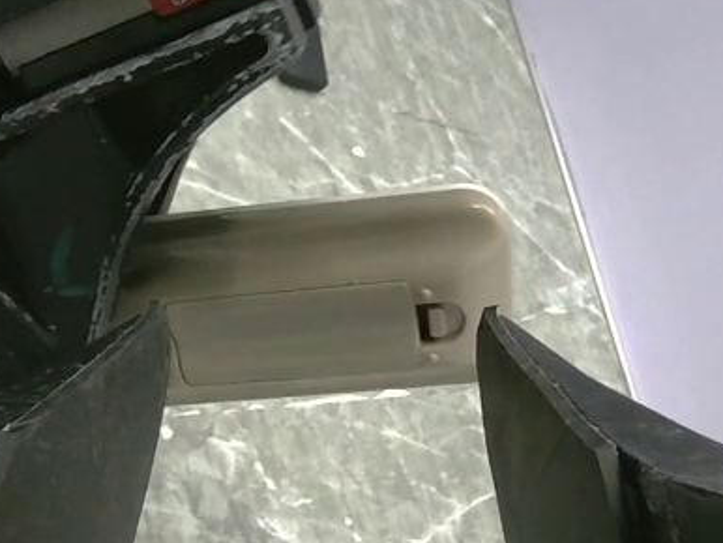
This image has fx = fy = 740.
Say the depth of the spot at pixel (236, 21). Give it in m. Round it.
0.11 meters
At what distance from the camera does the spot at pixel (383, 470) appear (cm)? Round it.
45 centimeters
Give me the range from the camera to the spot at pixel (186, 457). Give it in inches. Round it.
15 inches
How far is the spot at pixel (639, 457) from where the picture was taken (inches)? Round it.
3 inches
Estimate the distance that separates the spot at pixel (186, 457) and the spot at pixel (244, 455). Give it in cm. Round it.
3 centimeters
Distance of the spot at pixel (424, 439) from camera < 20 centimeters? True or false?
false
